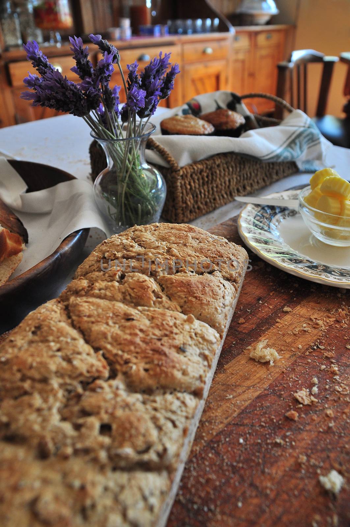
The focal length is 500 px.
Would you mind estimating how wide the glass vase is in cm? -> About 9.9 cm
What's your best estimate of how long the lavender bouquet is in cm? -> About 26.1 cm
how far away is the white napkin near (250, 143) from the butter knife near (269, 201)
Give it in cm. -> About 13.0 cm
